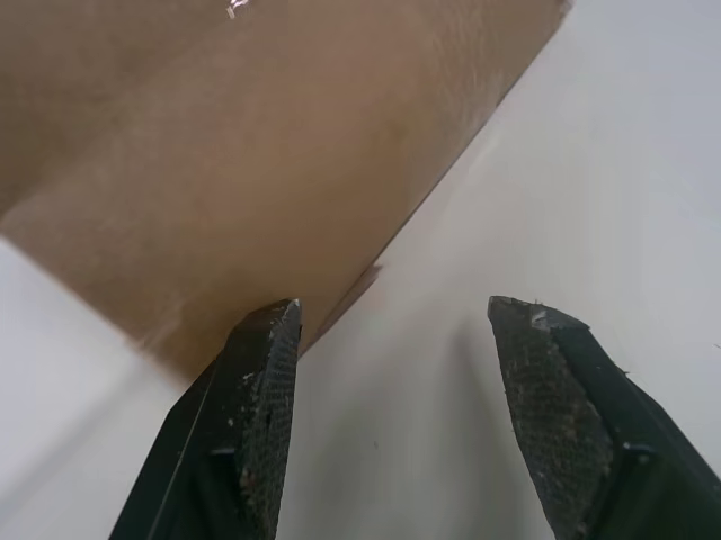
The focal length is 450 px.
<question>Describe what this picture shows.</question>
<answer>Two dark gripper fingers with worn, textured inner pads are open over a plain white surface, with a brown cardboard-like or paper-like object at the upper left.</answer>
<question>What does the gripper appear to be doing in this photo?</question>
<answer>The open gripper seems to be approaching or moving away from a brown object, with nothing held between its fingers.</answer>
<question>Compute the depth of the spot located at (224, 169) in camera coordinates. (Unit: cm)</question>
<answer>~8.3cm</answer>
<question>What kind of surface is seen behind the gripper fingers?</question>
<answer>A plain, smooth white surface</answer>
